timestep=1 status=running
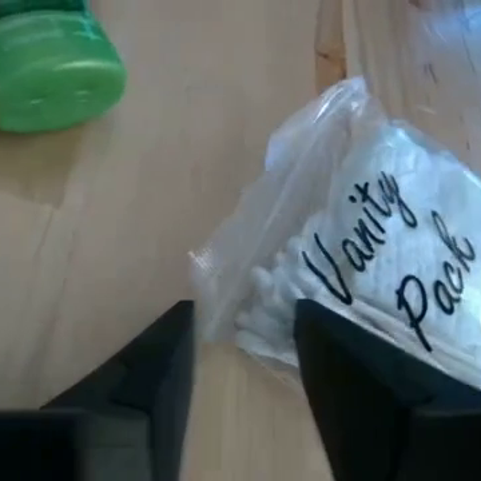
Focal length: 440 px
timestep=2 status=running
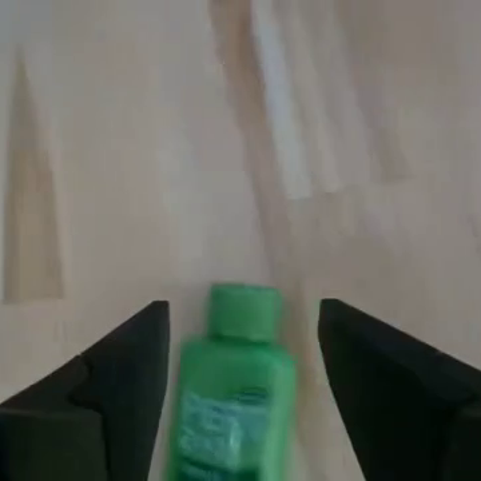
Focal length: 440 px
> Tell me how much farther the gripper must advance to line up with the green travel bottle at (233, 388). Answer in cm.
0.7 centimeters
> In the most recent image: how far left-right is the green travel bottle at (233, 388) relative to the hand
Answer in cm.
left by 0.4 centimeters
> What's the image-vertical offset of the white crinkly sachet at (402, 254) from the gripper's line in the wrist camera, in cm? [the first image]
up by 1.4 centimeters
